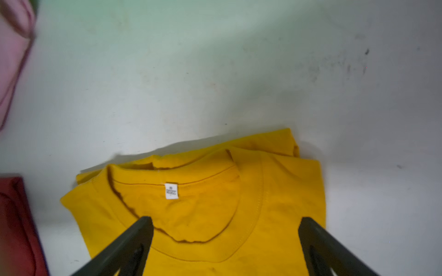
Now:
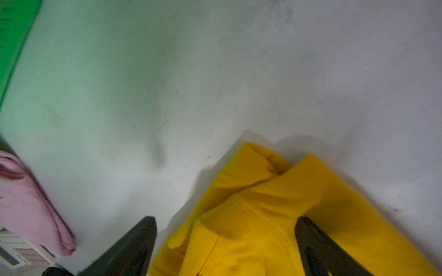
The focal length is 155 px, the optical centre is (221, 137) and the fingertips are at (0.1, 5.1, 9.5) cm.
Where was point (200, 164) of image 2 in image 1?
[215, 126]
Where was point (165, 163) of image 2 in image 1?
[188, 111]
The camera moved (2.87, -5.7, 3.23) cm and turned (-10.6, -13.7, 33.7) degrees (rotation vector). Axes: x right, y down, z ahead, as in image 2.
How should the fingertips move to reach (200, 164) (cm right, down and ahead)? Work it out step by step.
In image 1: (215, 126)
Lens distortion: small
Without the rotation = (215, 126) rotated by (10.6, 13.7, -33.7) degrees = (237, 92)
Disparity in y = 92 - 164 = -72 px
Pixels from centre = 92 - 137 = -45 px
Depth = (focal length * move down - pixels from centre * move ahead) / disparity = (155 * (-5.7) - (-45) * 3.23) / (-72) = (-883.5 - (-145.35)) / (-72) = -738.15 / (-72) = 10.3 cm
Right of the camera = (x - centre x) * depth / focal length = (200 - 221) * 10.3 / 155 = -1.4 cm
Down from the camera = (y - centre y) * depth / focal length = (164 - 137) * 10.3 / 155 = 1.8 cm
From the fingertips = (right, down, depth) - fingertips = (-1.4, 1.8, 10.3) - (0.1, 5.1, 9.5) = (-1.5, -3.3, 0.8) cm
Between the fingers? no
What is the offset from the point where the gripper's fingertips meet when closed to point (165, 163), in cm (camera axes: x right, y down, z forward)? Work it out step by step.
In image 1: (188, 111)
Lens distortion: small
Without the rotation = (188, 111) rotated by (10.6, 13.7, -33.7) degrees = (206, 96)
Disparity in y = 96 - 163 = -67 px
Pixels from centre = 96 - 137 = -41 px
Depth = (focal length * move down - pixels from centre * move ahead) / disparity = (155 * (-5.7) - (-41) * 3.23) / (-67) = (-883.5 - (-132.43)) / (-67) = -751.07 / (-67) = 11.2 cm
Right of the camera = (x - centre x) * depth / focal length = (165 - 221) * 11.2 / 155 = -4.0 cm
Down from the camera = (y - centre y) * depth / focal length = (163 - 137) * 11.2 / 155 = 1.9 cm
From the fingertips = (right, down, depth) - fingertips = (-4.0, 1.9, 11.2) - (0.1, 5.1, 9.5) = (-4.1, -3.2, 1.7) cm
Between the fingers? no
